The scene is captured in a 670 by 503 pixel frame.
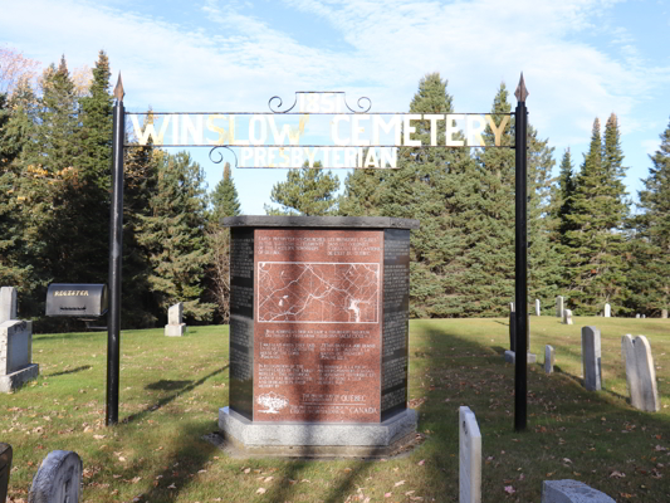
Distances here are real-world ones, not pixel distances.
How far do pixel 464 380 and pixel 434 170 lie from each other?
30.1 metres

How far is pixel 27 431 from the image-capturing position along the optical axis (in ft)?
23.5

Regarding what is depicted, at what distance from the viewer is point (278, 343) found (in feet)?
21.7

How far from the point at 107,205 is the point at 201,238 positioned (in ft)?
26.7

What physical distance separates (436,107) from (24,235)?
28.4 metres

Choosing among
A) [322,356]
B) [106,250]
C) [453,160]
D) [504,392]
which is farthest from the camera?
[453,160]

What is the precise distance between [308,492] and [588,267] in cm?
4076

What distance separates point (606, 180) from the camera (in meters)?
42.4

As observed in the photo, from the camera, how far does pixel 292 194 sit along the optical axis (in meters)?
33.3

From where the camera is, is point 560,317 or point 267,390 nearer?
point 267,390

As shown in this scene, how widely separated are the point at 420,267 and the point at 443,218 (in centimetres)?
408

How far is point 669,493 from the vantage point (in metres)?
5.16

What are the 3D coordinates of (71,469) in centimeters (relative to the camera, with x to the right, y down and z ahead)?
(-166, 137, 328)

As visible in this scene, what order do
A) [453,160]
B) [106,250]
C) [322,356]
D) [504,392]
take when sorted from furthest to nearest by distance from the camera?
[453,160]
[106,250]
[504,392]
[322,356]

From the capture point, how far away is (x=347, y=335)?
6588 mm

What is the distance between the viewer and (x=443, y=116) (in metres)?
7.54

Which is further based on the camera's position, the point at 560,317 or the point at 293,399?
the point at 560,317

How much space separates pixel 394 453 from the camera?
650 cm

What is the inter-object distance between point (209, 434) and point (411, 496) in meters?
3.26

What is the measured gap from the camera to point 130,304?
33954 mm

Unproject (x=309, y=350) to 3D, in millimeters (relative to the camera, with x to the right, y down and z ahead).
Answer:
(-318, 1255, 6566)

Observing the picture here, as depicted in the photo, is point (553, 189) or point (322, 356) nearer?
point (322, 356)

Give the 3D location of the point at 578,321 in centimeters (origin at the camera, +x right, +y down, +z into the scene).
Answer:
(1222, 349, 2548)
